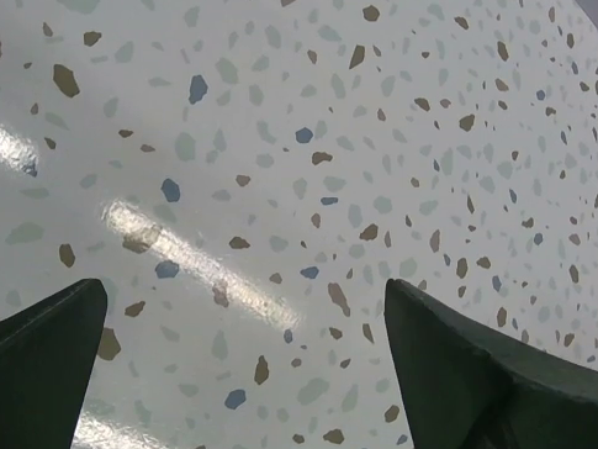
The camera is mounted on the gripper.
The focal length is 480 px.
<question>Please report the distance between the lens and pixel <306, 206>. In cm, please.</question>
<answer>about 36.5 centimeters</answer>
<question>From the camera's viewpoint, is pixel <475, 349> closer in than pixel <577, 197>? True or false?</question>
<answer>true</answer>
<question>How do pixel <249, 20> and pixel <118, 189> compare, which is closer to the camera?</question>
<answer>pixel <118, 189></answer>
